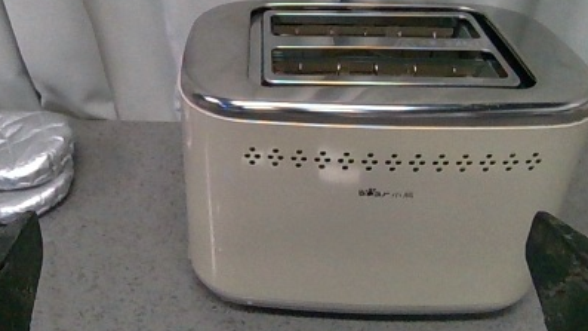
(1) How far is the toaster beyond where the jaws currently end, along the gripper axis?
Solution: 19.2cm
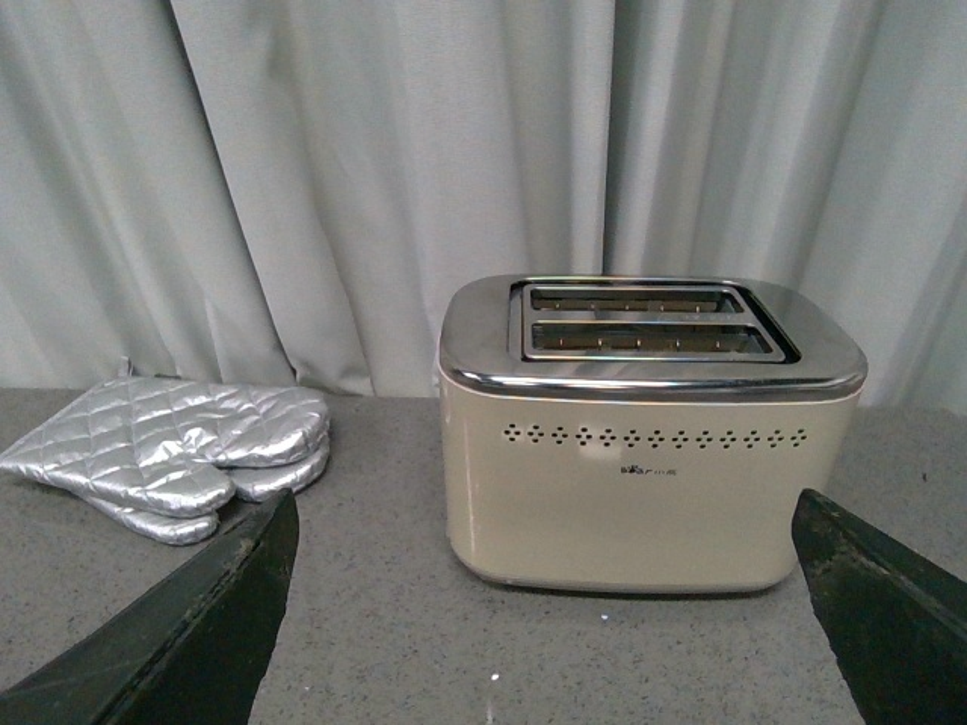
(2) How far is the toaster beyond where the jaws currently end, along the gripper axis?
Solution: 19.2cm
